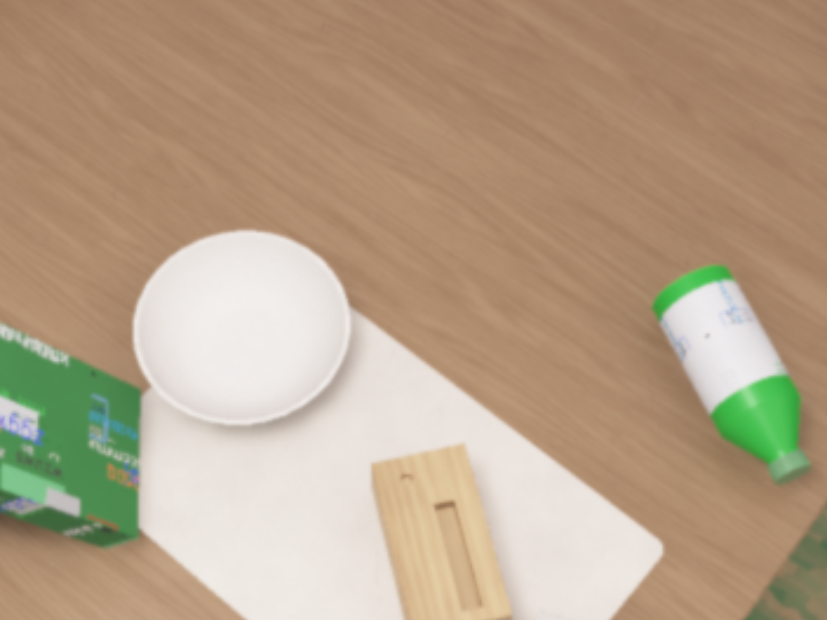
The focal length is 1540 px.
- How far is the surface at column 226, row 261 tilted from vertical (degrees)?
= 38
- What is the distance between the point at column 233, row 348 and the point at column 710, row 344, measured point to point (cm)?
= 37
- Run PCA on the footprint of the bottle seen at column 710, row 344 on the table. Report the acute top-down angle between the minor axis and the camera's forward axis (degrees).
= 68
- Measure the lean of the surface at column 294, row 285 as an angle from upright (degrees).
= 45
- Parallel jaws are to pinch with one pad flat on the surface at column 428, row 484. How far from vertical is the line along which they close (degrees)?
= 0
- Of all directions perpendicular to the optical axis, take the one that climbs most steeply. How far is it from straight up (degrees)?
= 62
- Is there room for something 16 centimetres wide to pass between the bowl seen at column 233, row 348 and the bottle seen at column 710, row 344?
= Yes.
